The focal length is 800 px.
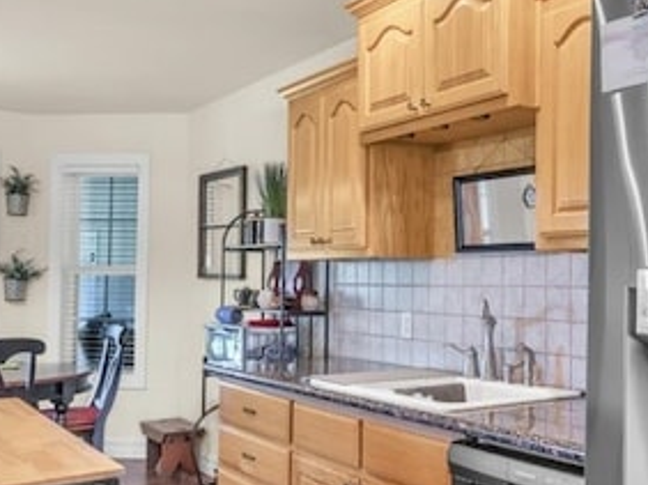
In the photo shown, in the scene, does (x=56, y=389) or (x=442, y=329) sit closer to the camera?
(x=442, y=329)

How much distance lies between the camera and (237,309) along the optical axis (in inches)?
172

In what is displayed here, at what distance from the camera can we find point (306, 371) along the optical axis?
11.4 ft

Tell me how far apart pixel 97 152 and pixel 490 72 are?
439 centimetres

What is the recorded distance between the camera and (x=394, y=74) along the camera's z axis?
116 inches

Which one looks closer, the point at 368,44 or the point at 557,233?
the point at 557,233

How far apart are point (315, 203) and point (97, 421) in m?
2.00

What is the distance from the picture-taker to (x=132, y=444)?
20.1 feet

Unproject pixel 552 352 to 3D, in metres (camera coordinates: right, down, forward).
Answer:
(0.81, 0.39, 2.71)

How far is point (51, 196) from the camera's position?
6.31 metres

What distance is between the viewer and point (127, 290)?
627 cm

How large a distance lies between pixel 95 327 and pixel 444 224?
12.2 feet

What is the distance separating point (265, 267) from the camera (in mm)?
4788

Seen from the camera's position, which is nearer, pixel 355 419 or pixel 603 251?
pixel 603 251

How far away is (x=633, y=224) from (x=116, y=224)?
5.45m

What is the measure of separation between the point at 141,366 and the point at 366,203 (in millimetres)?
3382

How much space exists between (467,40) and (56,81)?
347 centimetres

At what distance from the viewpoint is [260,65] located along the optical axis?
4729 millimetres

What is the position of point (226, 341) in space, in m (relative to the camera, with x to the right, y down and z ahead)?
(-0.48, 0.51, 4.20)

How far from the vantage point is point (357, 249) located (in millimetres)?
3351

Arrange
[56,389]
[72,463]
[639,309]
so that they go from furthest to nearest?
1. [56,389]
2. [72,463]
3. [639,309]

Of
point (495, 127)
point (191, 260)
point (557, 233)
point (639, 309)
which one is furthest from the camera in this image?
point (191, 260)

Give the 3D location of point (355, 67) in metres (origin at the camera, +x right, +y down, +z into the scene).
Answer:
(0.14, -0.72, 3.38)
